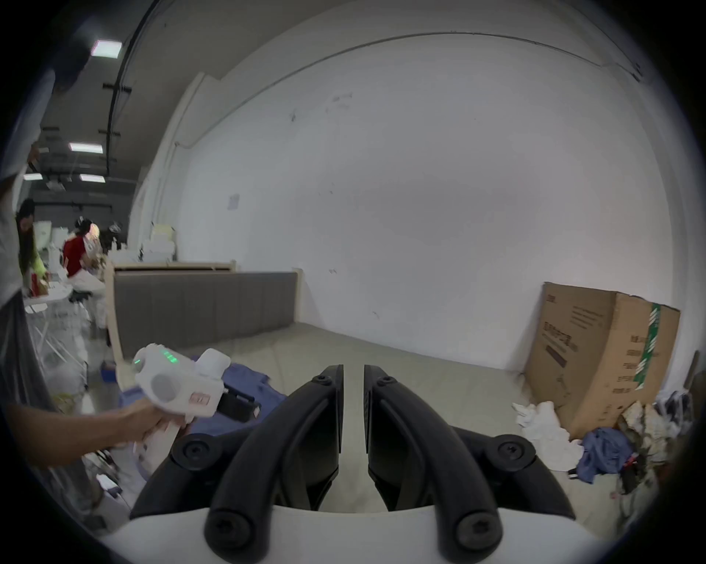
What's the straight distance from the point at (249,306) over to the point at (190,340) (inches)? Digits only.
15.3
Give an estimate of the distance between the point at (187,178) and the point at (207,225). Use inches. Digits only.
73.3
What's the depth to the point at (249,306) (inches)? Digits only.
42.4
Distance of the point at (195,219) from the lens (inches)? Digits only.
96.9
